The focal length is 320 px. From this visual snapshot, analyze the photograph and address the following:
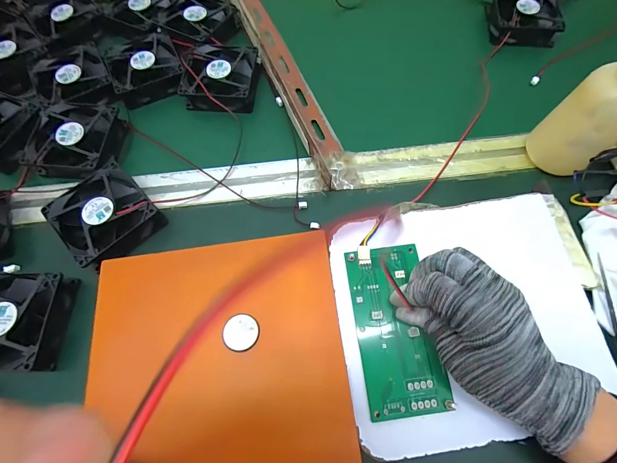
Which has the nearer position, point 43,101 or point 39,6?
point 43,101

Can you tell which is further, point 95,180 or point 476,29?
point 476,29

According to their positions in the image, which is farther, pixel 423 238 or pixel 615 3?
pixel 615 3

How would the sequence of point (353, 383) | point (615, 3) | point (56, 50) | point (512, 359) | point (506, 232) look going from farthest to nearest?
point (615, 3), point (56, 50), point (506, 232), point (353, 383), point (512, 359)

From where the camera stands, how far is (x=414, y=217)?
0.976 ft

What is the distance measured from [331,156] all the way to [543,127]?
0.219 meters

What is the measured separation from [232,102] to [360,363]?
12.20 inches

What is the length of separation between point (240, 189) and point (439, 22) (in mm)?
443

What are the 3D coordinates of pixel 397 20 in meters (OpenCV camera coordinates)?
(0.148, -0.346, 0.518)

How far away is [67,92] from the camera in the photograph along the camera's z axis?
1.243 feet

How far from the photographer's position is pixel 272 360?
254 millimetres

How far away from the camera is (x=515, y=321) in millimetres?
189

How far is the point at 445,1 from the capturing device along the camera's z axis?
0.494 metres

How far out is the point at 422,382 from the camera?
24.3 cm

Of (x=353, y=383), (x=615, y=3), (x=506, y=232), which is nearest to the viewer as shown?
(x=353, y=383)

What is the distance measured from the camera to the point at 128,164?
1.232 ft

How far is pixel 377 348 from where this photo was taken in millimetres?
254

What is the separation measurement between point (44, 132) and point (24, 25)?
0.590 ft

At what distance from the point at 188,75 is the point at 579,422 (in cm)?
46.5

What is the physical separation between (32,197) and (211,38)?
271 mm

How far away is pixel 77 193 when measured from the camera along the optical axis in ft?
1.047

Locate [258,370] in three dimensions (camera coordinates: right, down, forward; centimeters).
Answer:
(-3.9, 11.0, 25.0)

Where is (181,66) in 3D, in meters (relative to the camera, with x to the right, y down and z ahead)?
(-0.147, -0.192, 0.380)
